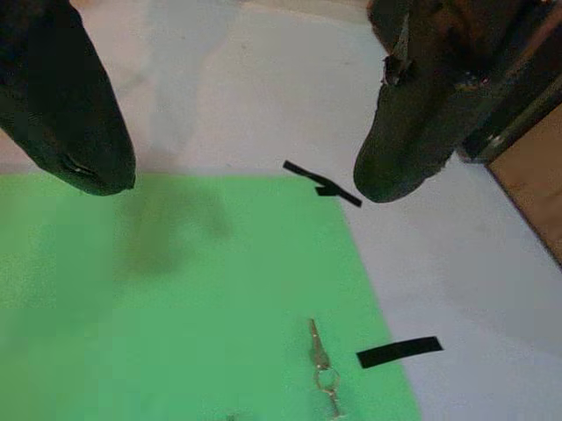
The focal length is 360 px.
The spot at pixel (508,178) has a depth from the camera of 580 millimeters.
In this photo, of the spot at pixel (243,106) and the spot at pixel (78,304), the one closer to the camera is the spot at pixel (78,304).
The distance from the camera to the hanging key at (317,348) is 341 millimeters.
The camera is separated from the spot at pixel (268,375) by 315 millimeters.
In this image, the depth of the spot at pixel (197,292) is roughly 348 millimeters.
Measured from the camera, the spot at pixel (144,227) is 378 millimeters away.
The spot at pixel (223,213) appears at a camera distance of 415 millimeters.
